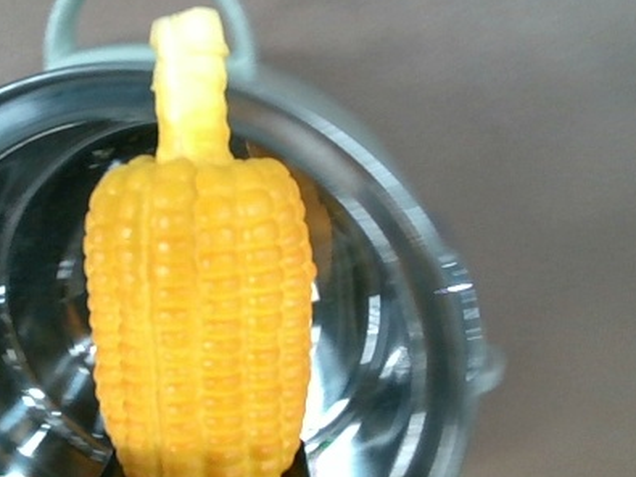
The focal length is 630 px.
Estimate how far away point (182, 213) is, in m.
0.122
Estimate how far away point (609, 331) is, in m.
0.343
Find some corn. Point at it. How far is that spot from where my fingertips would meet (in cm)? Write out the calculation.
Where the fingertips would meet: at (210, 466), depth ≈ 16.4 cm
Corn: at (200, 268), depth ≈ 12.2 cm
Forward = object depth - fingertip depth = 12.2 - 16.4 = -4.2 cm
Right of the fingertips ≈ 0.1 cm
Down from the fingertips ≈ -5.4 cm
Distance = √(forward² + right² + down²) = √((-4.2)² + 0.1² + (-5.4)²) = 6.8 cm
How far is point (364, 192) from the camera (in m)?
0.207
